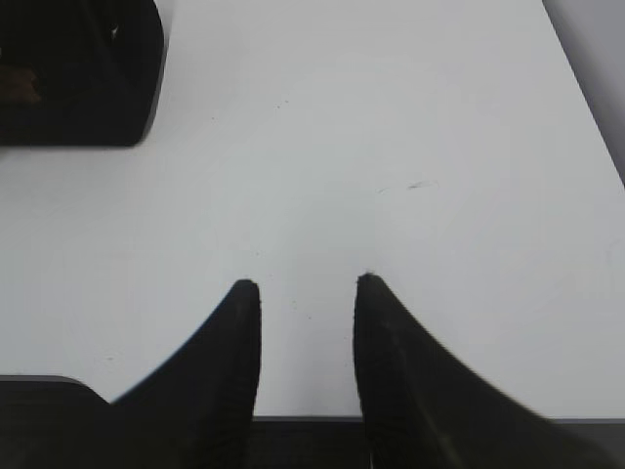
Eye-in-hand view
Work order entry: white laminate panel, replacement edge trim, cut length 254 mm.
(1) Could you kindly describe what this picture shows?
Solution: The picture shows two dark gripper fingers in front of a largely bare white surface, with a black object partly visible in the upper left corner.
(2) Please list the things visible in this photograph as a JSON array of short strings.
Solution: ["white surface", "two dark gripper fingers", "black object"]
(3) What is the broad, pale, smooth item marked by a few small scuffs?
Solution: It is a flat white surface, resembling a tabletop or panel.
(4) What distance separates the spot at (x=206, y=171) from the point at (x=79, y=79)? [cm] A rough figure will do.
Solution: I get 12 cm.
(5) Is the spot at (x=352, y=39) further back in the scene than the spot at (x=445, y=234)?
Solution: yes
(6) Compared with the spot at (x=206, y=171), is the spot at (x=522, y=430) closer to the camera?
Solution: yes
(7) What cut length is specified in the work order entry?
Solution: 254 mm
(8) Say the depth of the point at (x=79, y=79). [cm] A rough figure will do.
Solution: I'd estimate 37 cm.
